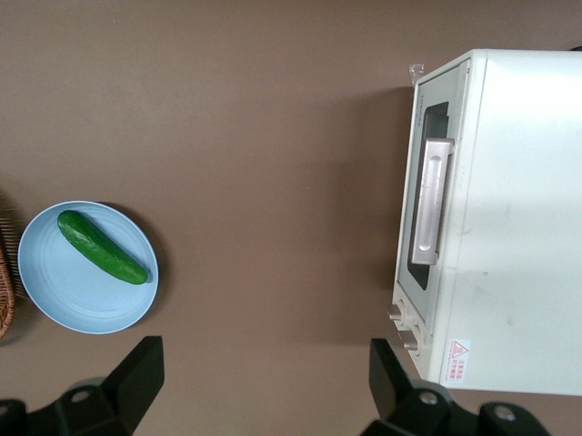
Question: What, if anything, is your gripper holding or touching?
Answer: Nothing

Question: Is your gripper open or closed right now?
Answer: Open

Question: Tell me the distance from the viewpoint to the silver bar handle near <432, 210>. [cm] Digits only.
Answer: 36.4

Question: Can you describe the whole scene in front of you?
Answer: A light blue plate with a green cucumber on it sits on a plain brownish surface at the left, beside the edge of a brown woven basket. At the right is a white toaster oven with a closed door, a bar handle and a red-and-white warning label. Two black gripper fingers reach in from the bottom edge.

